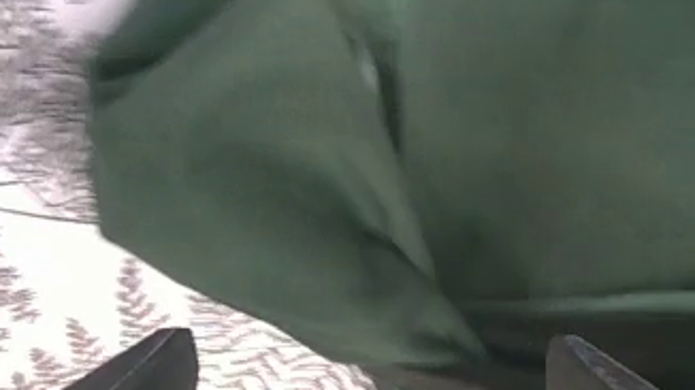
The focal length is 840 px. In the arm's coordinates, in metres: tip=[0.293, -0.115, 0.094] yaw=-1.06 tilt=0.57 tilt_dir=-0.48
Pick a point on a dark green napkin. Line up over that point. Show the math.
Dark green napkin: at (508, 41)
Spot straight below the gripper: (266, 226)
Gap right in the picture ≈ 0.080 m
Gap up in the picture ≈ 0.022 m
Picture right, in the arm's axes = (cos(yaw), sin(yaw)) = (cos(-1.06), sin(-1.06)) = (0.489, -0.872)
Picture up, in the arm's axes = (-sin(yaw), cos(yaw)) = (0.872, 0.489)
Move = gap right × picture right + gap up × picture up = 0.080 × (0.489, -0.872) + 0.022 × (0.872, 0.489) = (0.058, -0.059) m
Target = tip + move = (0.293, -0.115) + (0.058, -0.059) = (0.351, -0.174) m
Distance to move = √(0.058² + (-0.059)²) = 0.083 m
Lined up already (within 0.02 m)? 0.083 ≥ 0.02, so no
